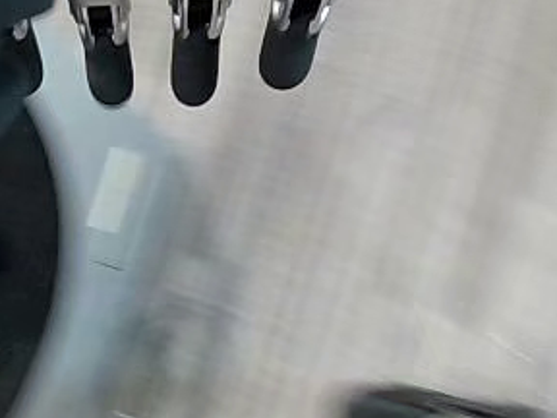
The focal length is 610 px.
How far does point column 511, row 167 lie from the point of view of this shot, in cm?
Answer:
72
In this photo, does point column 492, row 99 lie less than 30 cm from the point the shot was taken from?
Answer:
nope
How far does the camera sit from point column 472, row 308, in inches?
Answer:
27
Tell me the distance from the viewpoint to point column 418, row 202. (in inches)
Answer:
28
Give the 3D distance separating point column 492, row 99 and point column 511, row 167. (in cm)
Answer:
8
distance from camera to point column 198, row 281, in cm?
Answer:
70
